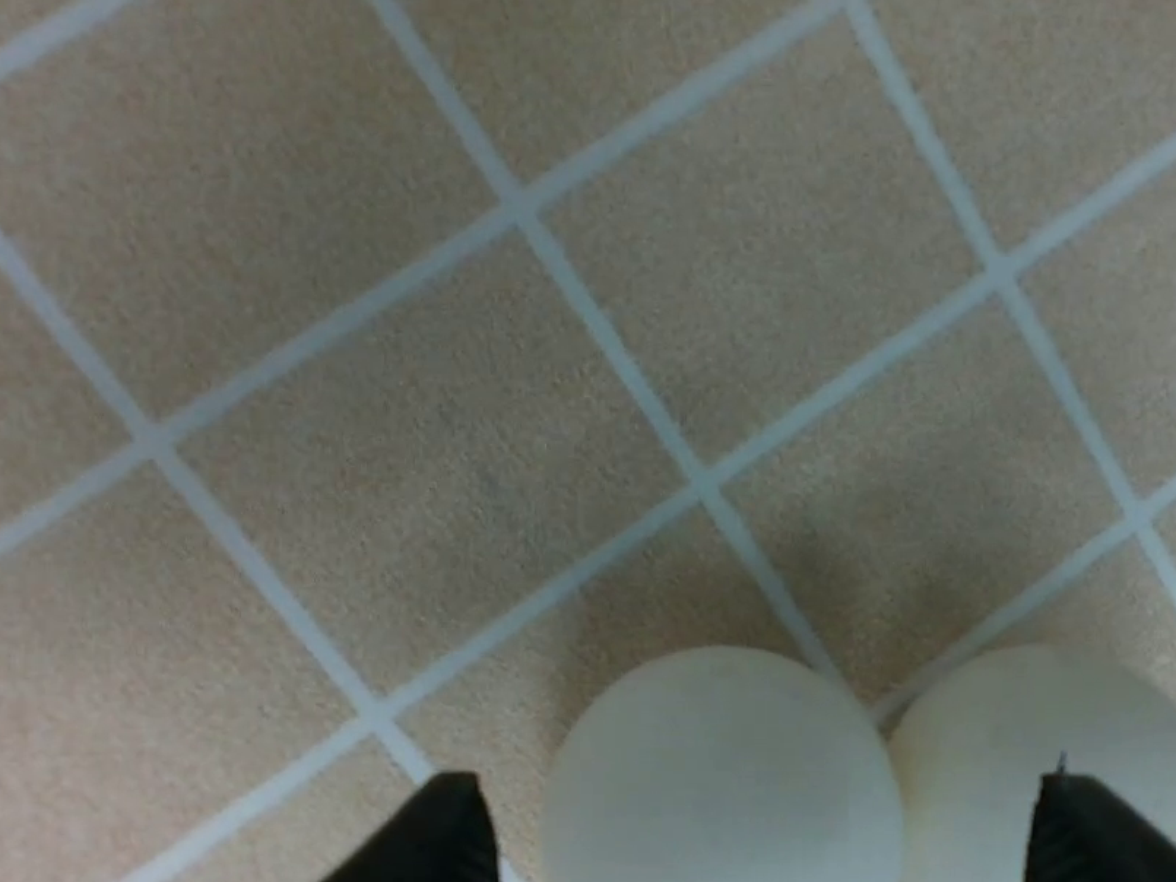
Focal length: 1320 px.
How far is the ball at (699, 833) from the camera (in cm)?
13.9
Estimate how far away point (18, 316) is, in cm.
13.6
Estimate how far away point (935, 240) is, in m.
0.165
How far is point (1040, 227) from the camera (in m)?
0.168
